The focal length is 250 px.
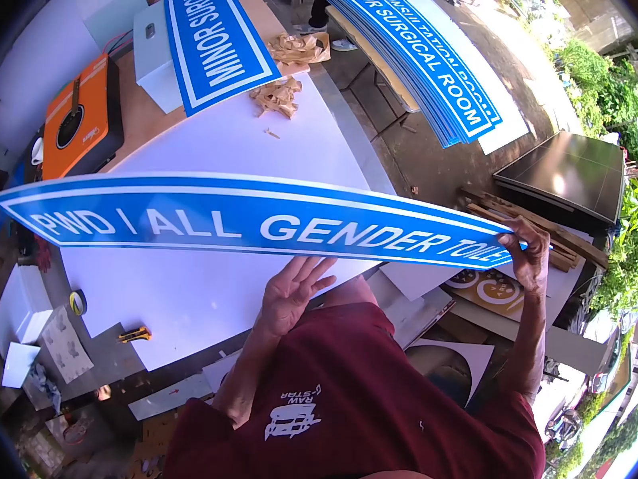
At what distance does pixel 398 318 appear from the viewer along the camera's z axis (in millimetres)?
1203

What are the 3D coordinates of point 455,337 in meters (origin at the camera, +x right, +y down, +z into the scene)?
(0.661, 0.471, 0.989)

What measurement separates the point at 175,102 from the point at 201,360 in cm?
137.8

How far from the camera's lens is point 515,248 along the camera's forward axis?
0.894 ft

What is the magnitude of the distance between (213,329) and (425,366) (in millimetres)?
939

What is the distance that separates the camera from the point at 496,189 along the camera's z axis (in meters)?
1.548

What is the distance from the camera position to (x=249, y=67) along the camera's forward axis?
0.390 metres

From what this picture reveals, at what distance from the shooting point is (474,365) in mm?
750

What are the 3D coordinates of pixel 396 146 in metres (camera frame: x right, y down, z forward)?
(0.497, -0.601, 1.448)

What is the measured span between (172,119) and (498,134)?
3.764 ft

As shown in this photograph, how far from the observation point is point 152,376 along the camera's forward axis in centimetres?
120.6

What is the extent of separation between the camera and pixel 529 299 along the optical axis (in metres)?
0.273

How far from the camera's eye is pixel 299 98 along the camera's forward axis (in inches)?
23.58

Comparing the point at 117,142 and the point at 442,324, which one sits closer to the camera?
the point at 117,142

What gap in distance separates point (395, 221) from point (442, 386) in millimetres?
882

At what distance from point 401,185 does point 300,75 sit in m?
1.041

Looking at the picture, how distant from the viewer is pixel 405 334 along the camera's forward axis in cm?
115.6

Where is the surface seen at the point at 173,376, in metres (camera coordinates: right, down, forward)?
(-0.981, 0.899, 1.234)

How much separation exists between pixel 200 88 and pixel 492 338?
4.312ft
